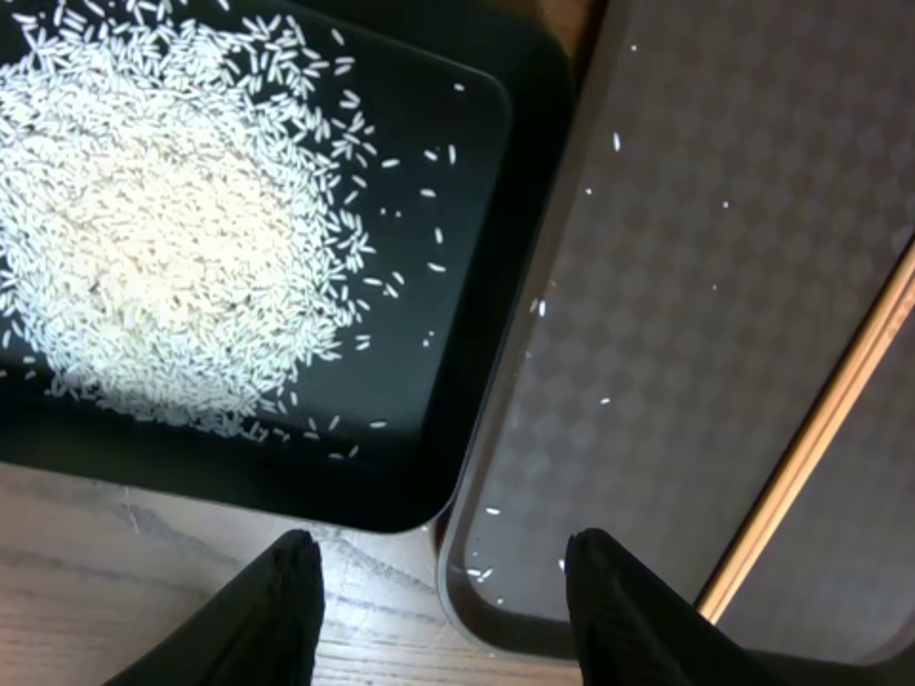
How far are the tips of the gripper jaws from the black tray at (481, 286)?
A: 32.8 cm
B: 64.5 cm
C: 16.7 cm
C
